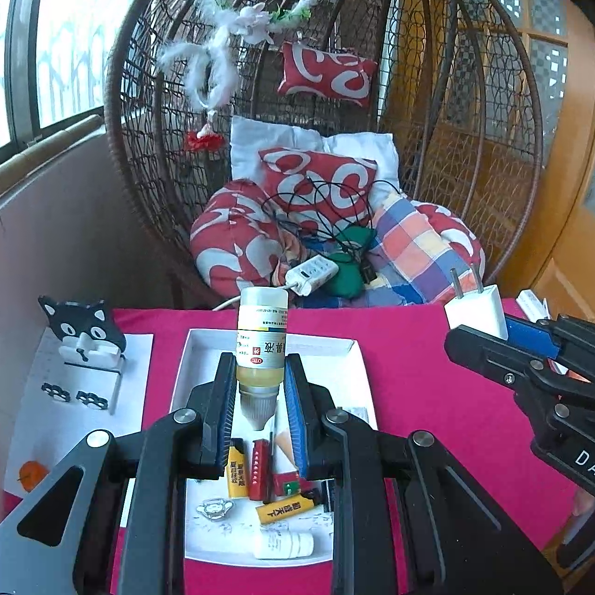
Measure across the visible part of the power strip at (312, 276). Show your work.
Physical span ≈ 5.7 cm
Edge pixels: (302, 262), (319, 286)
Span in the image = √((319 - 302)² + (286 - 262)²) = 29 px
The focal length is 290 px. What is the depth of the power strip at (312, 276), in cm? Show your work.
Depth = focal length · physical span / span in the image = 290 · 5.7 / 29 = 57.0 cm
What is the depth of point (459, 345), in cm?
10.6
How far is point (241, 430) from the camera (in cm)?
34.5
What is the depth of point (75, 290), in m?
0.502
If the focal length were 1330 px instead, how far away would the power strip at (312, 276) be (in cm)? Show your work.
Depth = focal length · physical span / span in the image = 1330 · 5.7 / 29 = 261.4 cm
